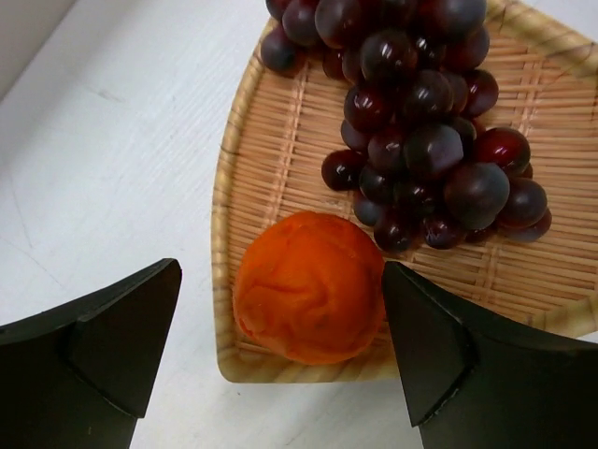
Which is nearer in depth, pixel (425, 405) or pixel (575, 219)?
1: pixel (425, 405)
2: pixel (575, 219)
1: pixel (425, 405)
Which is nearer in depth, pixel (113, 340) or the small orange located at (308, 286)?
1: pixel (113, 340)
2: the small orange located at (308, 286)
1: pixel (113, 340)
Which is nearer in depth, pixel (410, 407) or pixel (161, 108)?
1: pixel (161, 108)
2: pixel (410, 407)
2: pixel (410, 407)
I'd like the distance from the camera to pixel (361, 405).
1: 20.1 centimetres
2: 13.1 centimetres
1: 20.1 centimetres
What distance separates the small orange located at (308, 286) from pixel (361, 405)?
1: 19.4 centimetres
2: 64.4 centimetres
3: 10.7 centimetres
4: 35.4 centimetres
3: 10.7 centimetres
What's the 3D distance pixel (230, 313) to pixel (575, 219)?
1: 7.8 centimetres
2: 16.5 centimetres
2: 16.5 centimetres
